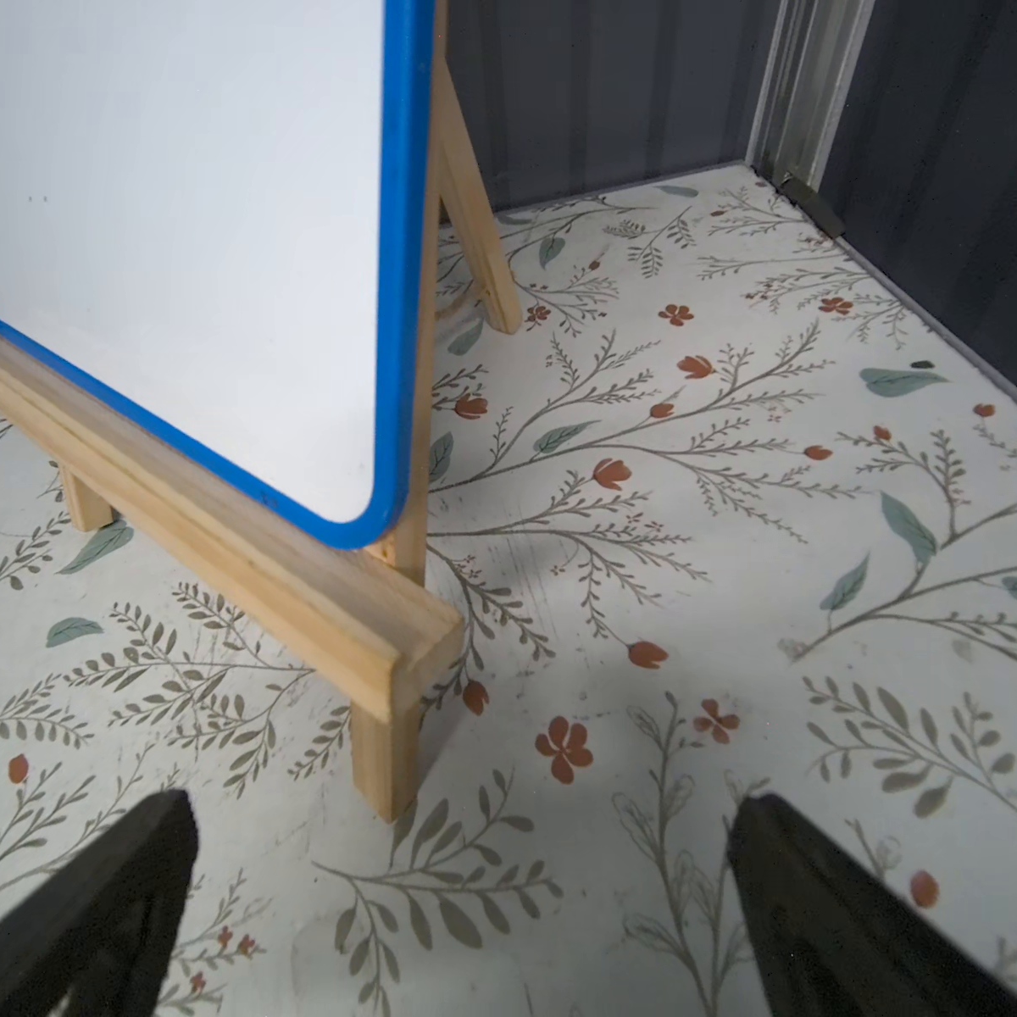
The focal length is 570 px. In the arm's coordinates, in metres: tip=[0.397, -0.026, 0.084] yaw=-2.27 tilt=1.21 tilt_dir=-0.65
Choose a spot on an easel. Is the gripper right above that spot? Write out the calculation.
Easel: pixel (385, 652)
Where the gripper would land: (506, 913)
Gap right in the picture: about -0.014 m
Gap up in the picture: about 0.022 m
Picture right, in the arm's axes = (cos(yaw), sin(yaw)) = (cos(-2.27), sin(-2.27)) = (-0.644, -0.765)
Picture up, in the arm's axes = (-sin(yaw), cos(yaw)) = (0.765, -0.644)
Move = gap right * picture right + gap up * picture up = -0.014 * (-0.644, -0.765) + 0.022 * (0.765, -0.644) = (0.026, -0.003) m
New position = tip + move = (0.397, -0.026) + (0.026, -0.003) = (0.423, -0.029) m
Distance to move = sqrt(0.026^2 + (-0.003)^2) = 0.026 m
Lined up (within 0.02 m)? 0.026 >= 0.02, so no
